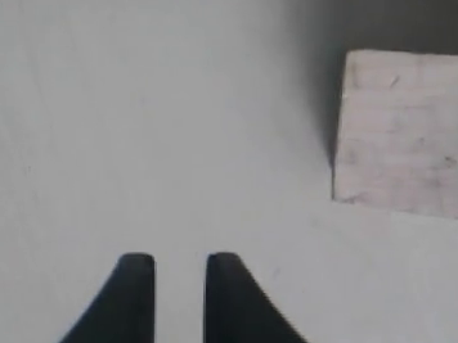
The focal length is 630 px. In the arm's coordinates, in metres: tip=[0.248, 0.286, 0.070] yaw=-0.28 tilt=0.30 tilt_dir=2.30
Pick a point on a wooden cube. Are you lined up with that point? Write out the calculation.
Wooden cube: pixel (429, 139)
Where the gripper would land: (247, 178)
Gap right in the picture ≈ 0.047 m
Gap up in the picture ≈ 0.024 m
Picture right, in the arm's axes = (cos(yaw), sin(yaw)) = (cos(-0.28), sin(-0.28)) = (0.961, -0.276)
Picture up, in the arm's axes = (-sin(yaw), cos(yaw)) = (0.276, 0.961)
Move = gap right × picture right + gap up × picture up = 0.047 × (0.961, -0.276) + 0.024 × (0.276, 0.961) = (0.052, 0.010) m
New position = tip + move = (0.248, 0.286) + (0.052, 0.010) = (0.300, 0.296) m
Length of the move = √(0.052² + 0.010²) = 0.053 m
Lined up (within 0.02 m)? 0.053 ≥ 0.02, so no
